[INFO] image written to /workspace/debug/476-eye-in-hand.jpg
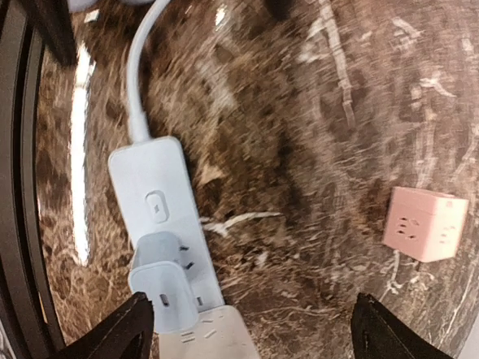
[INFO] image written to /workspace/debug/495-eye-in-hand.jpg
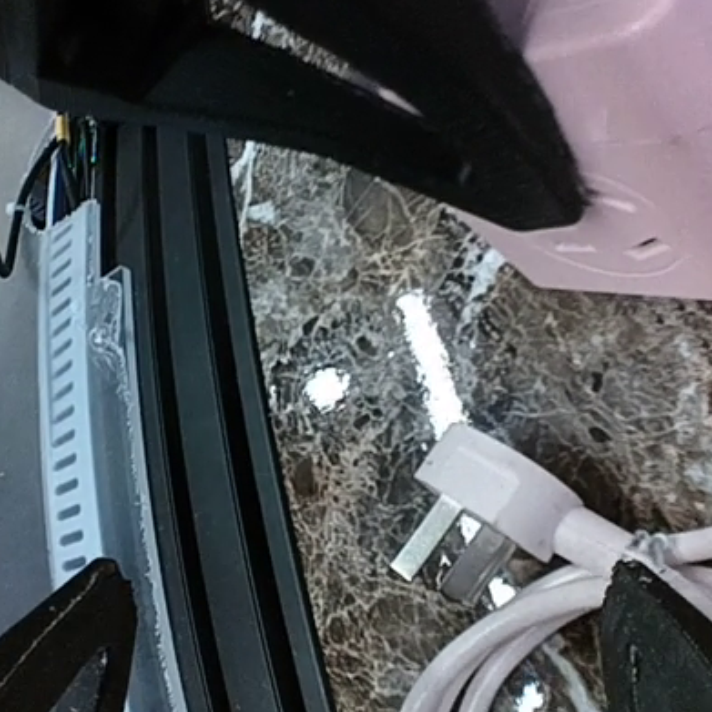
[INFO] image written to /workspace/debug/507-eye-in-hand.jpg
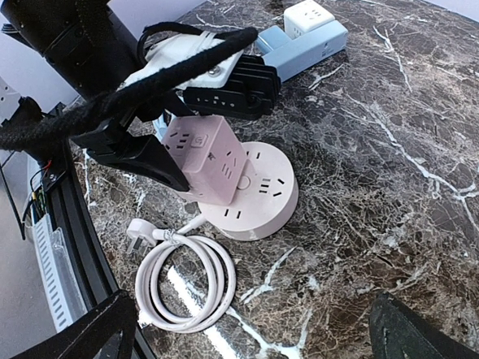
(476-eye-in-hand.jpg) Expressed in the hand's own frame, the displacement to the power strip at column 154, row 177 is 5.7 centimetres to the left, 1.8 centimetres up and 7.3 centimetres forward.
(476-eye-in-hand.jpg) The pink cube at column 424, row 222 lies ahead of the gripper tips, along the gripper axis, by 10.5 centimetres.
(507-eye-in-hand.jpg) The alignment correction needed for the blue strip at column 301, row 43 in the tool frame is 6.4 centimetres to the right and 9.2 centimetres up.
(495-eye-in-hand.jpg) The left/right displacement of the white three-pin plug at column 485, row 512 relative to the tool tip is 2.3 centimetres to the right.
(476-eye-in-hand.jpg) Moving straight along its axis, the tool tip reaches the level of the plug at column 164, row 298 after 2.0 centimetres.
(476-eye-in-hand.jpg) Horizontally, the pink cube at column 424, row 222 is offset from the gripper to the right.
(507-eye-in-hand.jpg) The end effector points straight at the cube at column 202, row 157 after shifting 4.0 centimetres to the left and 0.3 centimetres up.
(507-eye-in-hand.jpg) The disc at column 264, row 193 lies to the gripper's right.
